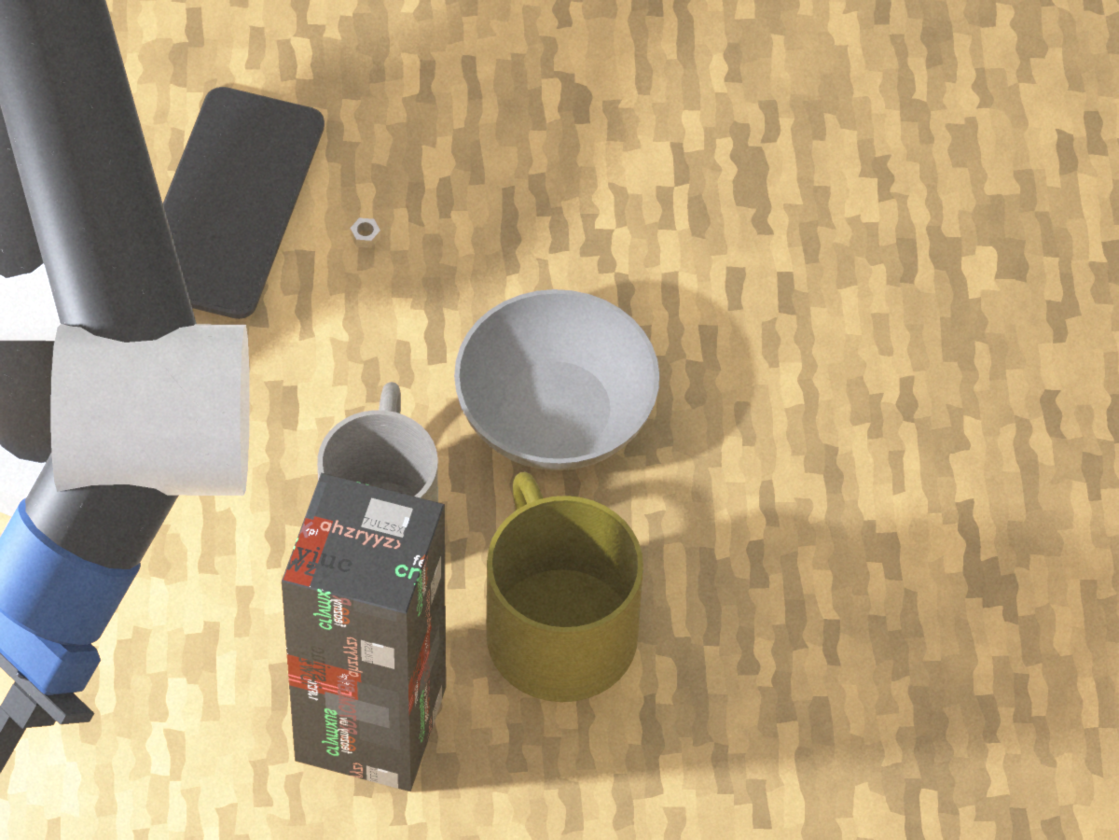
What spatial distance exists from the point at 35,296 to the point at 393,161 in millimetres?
377

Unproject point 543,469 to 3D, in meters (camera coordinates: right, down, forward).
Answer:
(-0.010, 0.029, 2.468)

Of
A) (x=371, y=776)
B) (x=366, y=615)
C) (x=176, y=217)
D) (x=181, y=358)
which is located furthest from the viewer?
(x=176, y=217)

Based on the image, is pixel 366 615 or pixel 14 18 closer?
pixel 14 18

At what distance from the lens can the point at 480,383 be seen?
251.2 cm

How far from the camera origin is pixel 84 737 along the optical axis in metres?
2.400

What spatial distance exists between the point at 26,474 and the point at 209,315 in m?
0.171

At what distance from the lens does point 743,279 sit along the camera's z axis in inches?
101.30

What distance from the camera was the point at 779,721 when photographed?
2414 mm

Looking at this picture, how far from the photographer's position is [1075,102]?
2648 mm

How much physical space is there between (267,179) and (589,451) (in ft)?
0.912

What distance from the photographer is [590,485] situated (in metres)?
2.494

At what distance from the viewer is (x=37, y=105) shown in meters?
1.950

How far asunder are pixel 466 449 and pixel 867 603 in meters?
0.257

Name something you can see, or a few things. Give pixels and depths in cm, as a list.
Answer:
- phone (238, 194): 258.9 cm
- nut (364, 226): 258.3 cm

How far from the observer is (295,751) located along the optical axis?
2.383 metres

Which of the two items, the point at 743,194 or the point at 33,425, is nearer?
the point at 33,425

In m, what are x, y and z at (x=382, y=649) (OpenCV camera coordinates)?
(-0.095, 0.123, 2.248)
